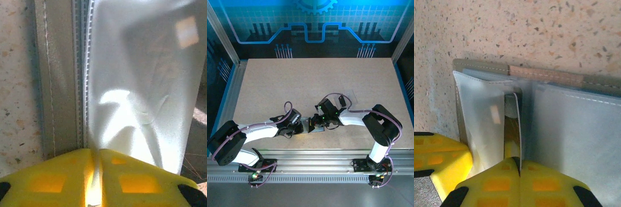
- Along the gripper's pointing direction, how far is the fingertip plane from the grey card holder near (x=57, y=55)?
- 0.4in
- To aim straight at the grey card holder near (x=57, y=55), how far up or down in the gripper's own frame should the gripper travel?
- 1.7in up
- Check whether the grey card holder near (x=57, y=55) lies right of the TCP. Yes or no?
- no
